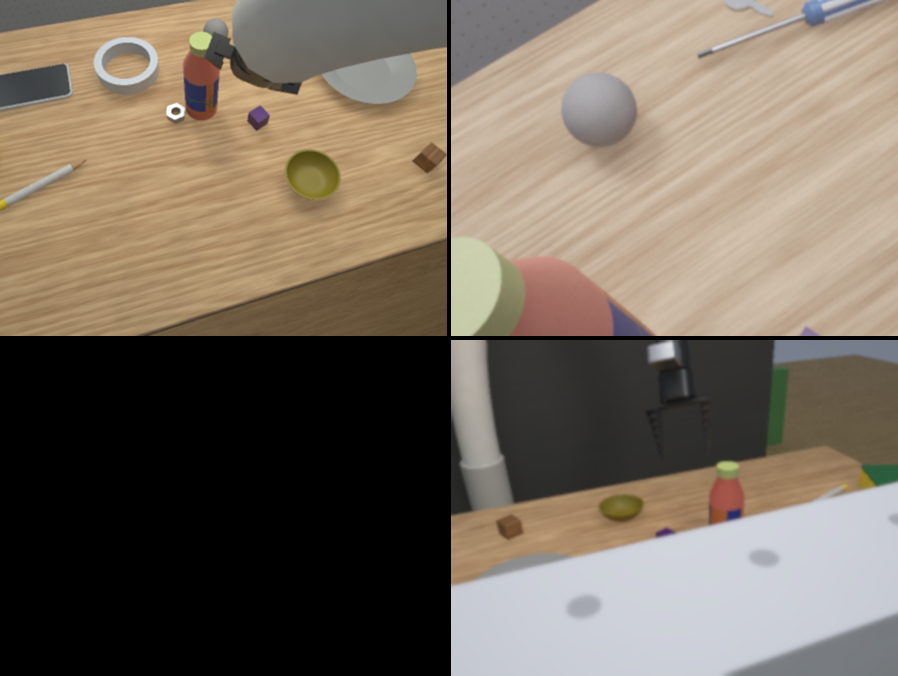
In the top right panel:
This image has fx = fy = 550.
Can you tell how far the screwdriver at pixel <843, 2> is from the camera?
That's 0.322 m.

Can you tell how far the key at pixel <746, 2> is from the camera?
That's 0.356 m.

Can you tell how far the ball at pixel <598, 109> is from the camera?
That's 0.296 m.

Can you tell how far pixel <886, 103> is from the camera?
That's 0.298 m.

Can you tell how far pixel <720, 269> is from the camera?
That's 0.275 m.

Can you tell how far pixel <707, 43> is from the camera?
That's 0.351 m.

